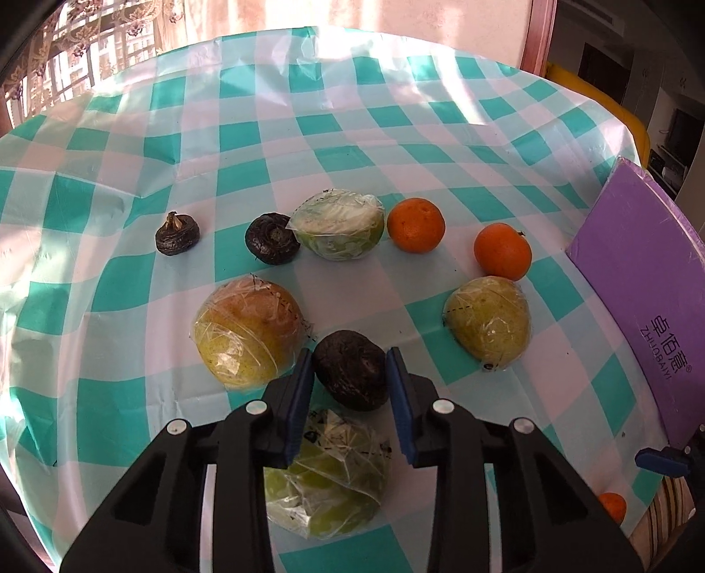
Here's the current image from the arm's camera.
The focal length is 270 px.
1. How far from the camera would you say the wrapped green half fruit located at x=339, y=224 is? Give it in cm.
15.6 cm.
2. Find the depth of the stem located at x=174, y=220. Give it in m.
0.173 m.
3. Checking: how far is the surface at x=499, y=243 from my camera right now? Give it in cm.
16.0 cm.
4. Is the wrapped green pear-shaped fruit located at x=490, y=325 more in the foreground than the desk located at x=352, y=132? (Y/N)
Y.
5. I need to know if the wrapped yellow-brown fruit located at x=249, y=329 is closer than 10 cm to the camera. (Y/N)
N.
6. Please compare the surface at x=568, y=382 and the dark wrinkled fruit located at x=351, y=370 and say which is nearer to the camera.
The dark wrinkled fruit located at x=351, y=370.
